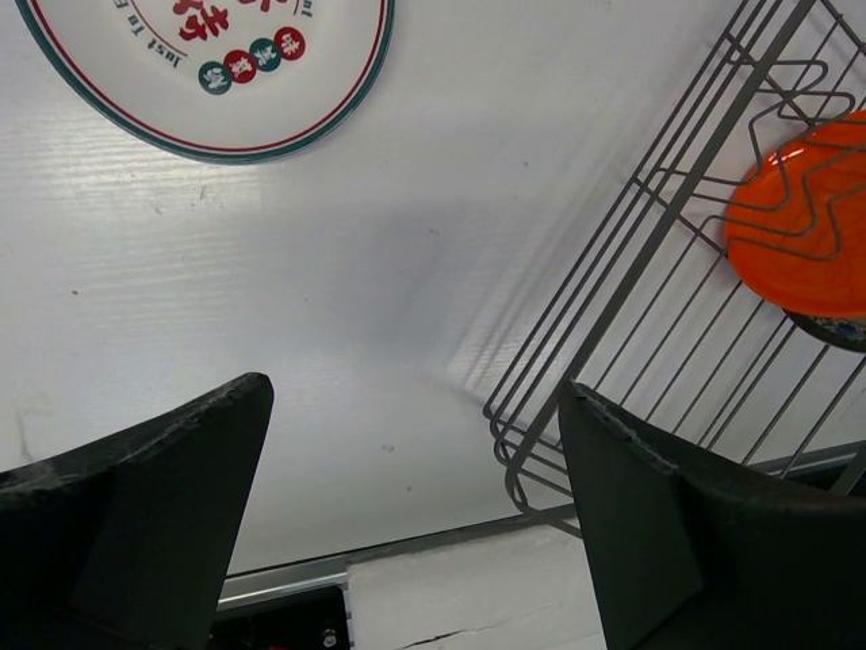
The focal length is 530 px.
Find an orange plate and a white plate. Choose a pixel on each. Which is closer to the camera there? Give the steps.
Orange plate: at (799, 217), depth ≈ 37.2 cm
White plate: at (203, 68), depth ≈ 28.0 cm
Depths: 28.0 < 37.2
Closer to the camera: white plate
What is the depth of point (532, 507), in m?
0.439
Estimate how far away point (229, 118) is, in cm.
28.7
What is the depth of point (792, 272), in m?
0.366
